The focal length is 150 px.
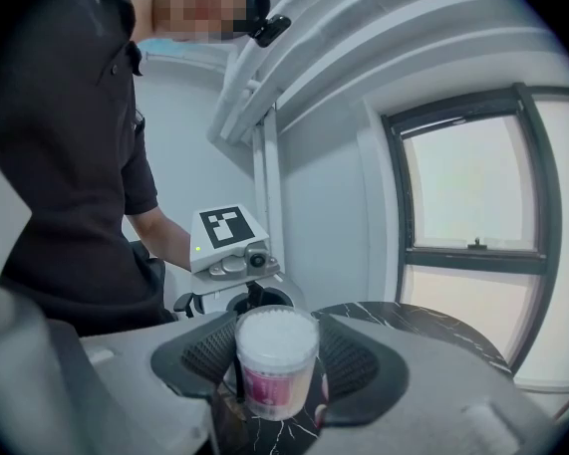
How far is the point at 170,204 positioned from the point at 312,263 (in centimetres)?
118.0

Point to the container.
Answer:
(277, 367)

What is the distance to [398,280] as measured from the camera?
767mm

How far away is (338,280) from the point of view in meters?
0.857

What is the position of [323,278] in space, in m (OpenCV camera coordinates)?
(0.261, 0.336, 0.951)

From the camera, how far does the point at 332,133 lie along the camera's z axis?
0.822 metres

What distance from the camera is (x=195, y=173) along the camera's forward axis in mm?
1139

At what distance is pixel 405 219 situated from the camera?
0.746m

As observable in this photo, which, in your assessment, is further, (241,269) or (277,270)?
(277,270)

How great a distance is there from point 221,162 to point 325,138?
3.025 feet

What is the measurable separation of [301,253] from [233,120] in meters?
1.237

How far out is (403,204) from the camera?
29.32 inches

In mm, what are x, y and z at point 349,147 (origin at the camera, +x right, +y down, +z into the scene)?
(354, -440, 748)

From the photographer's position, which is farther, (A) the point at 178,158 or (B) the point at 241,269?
(A) the point at 178,158

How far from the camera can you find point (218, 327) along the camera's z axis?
6.9 centimetres

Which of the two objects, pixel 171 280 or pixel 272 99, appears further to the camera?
pixel 171 280

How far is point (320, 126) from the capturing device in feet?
2.900

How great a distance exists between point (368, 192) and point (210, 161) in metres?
1.259
